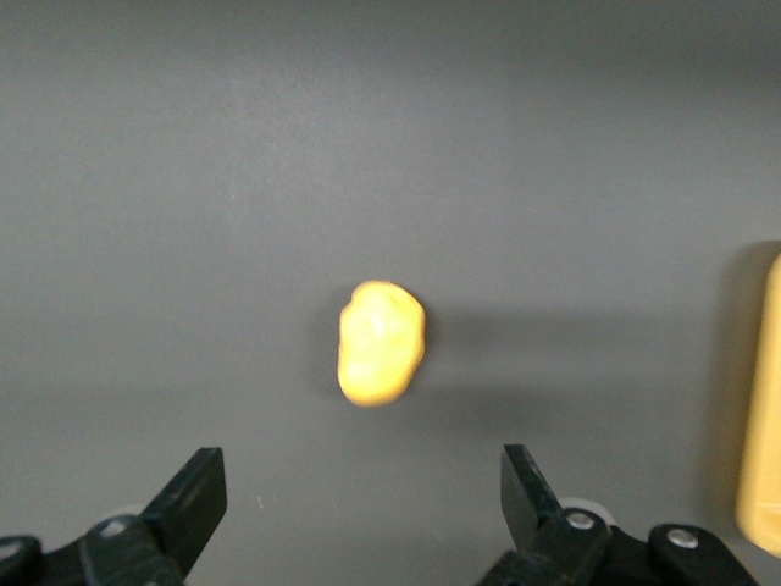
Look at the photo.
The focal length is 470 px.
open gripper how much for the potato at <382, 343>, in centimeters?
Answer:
6.4 cm
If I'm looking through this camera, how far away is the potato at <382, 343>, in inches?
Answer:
13.3 in
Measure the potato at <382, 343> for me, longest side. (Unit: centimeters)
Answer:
9.4 cm
